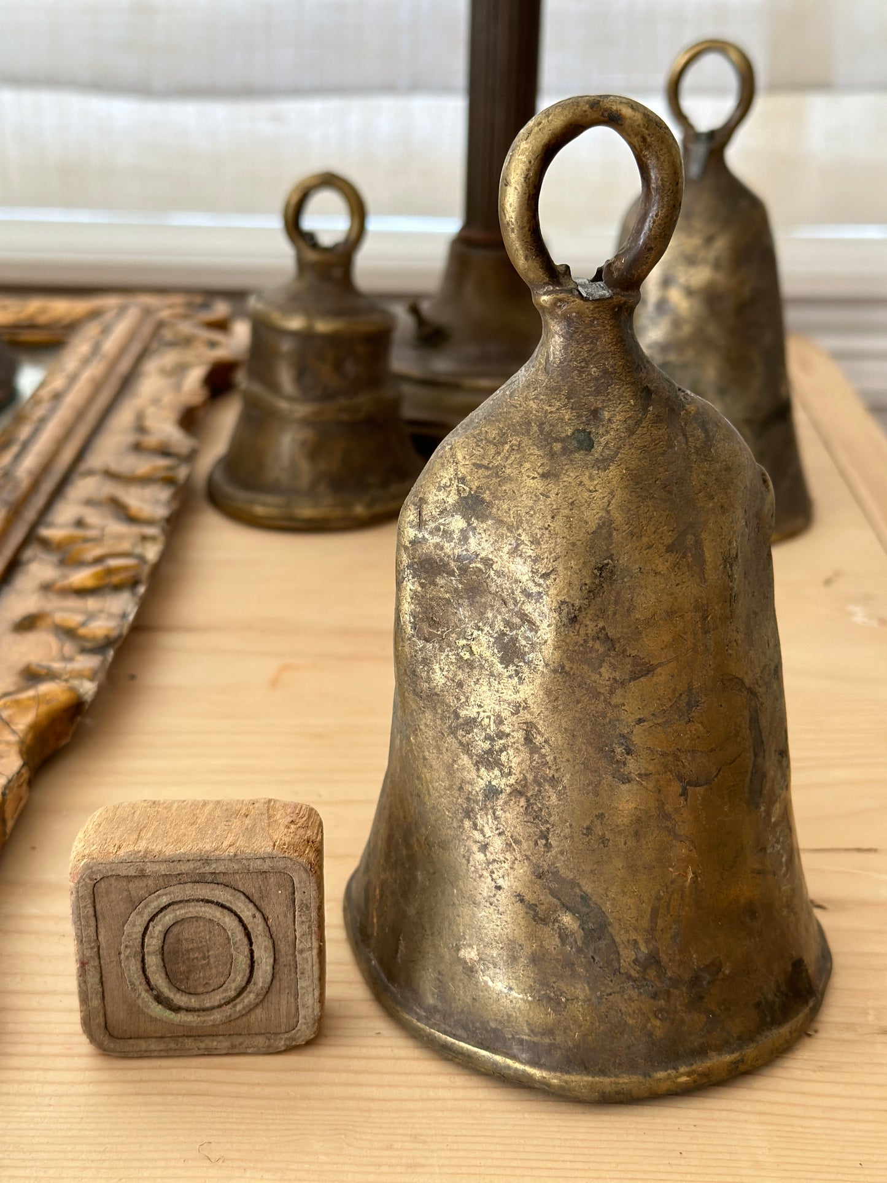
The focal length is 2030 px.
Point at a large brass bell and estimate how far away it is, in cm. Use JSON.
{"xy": [587, 708], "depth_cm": 30.3}
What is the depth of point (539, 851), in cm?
31.0
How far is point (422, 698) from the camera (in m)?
0.316
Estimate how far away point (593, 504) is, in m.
0.297
